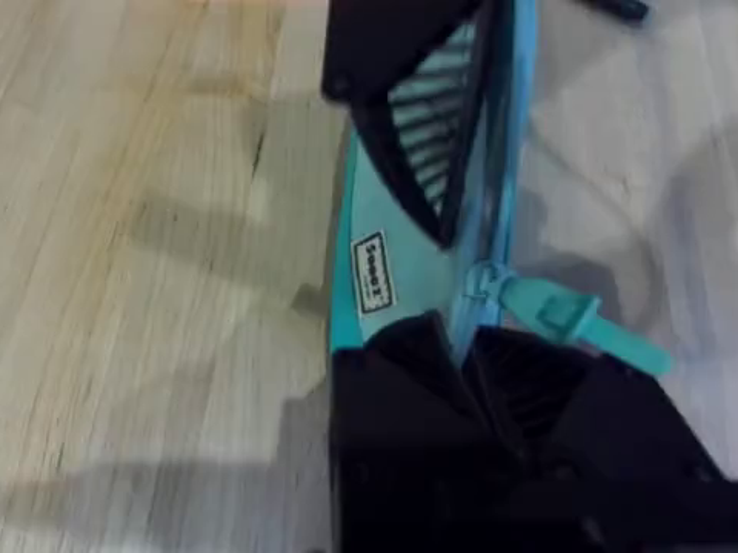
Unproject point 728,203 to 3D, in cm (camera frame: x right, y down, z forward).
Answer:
(20.8, -4.2, 34.6)

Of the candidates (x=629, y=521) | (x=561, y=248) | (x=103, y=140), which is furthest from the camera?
(x=561, y=248)

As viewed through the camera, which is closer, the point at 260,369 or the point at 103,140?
the point at 260,369

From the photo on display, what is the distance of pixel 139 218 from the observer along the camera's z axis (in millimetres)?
270

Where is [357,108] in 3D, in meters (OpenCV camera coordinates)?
(-0.004, -0.048, 0.161)

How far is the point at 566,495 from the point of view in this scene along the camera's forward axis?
0.111 metres

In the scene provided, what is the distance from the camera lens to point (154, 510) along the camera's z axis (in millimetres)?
221

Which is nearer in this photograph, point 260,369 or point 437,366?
point 437,366

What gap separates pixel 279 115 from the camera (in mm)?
311

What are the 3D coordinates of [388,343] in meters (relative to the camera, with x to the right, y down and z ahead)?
(0.005, 0.020, 0.166)

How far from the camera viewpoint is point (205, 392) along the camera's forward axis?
0.799 ft

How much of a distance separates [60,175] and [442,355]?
219 millimetres

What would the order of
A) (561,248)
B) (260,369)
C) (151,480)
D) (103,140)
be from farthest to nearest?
1. (561,248)
2. (103,140)
3. (260,369)
4. (151,480)

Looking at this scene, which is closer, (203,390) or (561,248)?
(203,390)

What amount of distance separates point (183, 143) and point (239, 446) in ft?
0.526

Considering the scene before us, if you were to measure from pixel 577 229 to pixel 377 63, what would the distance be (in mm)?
200

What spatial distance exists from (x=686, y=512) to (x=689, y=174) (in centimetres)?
29.4

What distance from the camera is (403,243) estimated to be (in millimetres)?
203

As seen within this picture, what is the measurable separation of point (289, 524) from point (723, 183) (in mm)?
314

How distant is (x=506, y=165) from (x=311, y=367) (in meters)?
0.126

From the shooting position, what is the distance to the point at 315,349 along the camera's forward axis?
0.261 meters

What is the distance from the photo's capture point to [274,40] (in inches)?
13.10

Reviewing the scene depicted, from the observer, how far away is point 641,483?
11.3 cm
